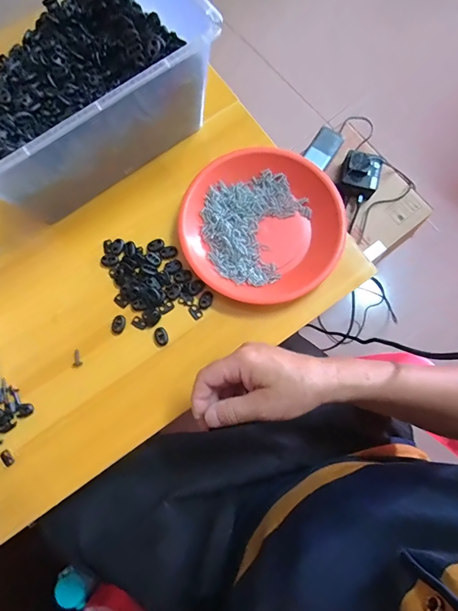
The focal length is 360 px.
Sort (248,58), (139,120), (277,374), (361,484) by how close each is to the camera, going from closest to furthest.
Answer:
(277,374), (361,484), (139,120), (248,58)

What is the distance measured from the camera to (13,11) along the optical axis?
53.0 centimetres

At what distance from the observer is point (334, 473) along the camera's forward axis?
397 mm

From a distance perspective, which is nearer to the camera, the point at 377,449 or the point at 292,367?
the point at 292,367

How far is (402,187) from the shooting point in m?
0.74

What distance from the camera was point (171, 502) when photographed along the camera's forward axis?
42.8cm

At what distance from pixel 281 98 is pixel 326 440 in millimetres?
1110

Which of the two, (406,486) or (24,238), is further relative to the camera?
(24,238)

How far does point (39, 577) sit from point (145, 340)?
59.0 centimetres

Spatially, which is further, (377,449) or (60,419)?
(377,449)

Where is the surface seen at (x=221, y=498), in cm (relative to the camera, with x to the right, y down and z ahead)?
(-0.9, 23.3, 43.5)

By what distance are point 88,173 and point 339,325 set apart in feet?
2.23

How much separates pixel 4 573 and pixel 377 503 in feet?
2.29

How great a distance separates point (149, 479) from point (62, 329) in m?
0.21

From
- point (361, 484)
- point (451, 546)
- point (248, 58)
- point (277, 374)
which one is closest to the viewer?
point (451, 546)

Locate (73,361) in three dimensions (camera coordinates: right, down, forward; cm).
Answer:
(-18.3, 6.6, 42.2)

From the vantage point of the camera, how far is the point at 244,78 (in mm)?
1215

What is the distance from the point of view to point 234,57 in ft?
3.91

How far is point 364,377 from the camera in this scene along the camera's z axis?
322 mm

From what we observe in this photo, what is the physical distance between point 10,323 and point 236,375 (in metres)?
0.29

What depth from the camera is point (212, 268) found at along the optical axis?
1.403 ft

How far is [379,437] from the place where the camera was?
0.50m

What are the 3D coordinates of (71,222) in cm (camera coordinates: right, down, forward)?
(-20.8, -10.9, 47.3)
